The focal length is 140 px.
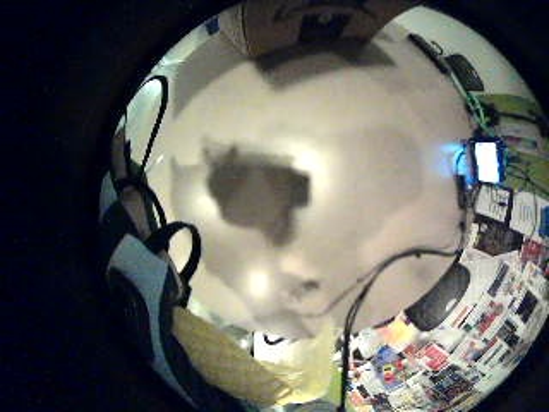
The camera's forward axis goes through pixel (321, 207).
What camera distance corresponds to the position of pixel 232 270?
0.138 m

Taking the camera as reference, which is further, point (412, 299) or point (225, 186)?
point (412, 299)

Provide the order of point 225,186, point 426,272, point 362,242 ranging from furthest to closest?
point 426,272, point 362,242, point 225,186

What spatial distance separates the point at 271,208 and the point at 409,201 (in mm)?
203

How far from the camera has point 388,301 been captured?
0.237 m

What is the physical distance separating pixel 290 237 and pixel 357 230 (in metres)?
0.086

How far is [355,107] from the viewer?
0.157 metres

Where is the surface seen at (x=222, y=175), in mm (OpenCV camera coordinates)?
(-106, -34, 123)

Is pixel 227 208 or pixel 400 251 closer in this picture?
pixel 227 208

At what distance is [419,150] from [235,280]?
34.9 cm

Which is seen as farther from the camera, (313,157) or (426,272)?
(426,272)

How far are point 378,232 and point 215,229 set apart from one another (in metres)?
0.210

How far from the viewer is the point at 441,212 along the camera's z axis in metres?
0.244

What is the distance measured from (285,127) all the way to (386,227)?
0.620 feet

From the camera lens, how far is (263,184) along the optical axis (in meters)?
0.139

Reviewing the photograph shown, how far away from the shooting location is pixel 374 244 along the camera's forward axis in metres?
0.190

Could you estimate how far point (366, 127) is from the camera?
0.164 m

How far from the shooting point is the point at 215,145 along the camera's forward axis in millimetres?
114

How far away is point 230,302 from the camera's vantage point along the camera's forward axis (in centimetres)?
14.1

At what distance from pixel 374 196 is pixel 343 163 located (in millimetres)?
61

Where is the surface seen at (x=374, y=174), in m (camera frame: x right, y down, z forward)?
(0.071, -0.045, 0.176)

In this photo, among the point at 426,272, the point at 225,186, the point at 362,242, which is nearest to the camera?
the point at 225,186

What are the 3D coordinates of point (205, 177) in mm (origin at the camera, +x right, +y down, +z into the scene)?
(-127, -33, 116)
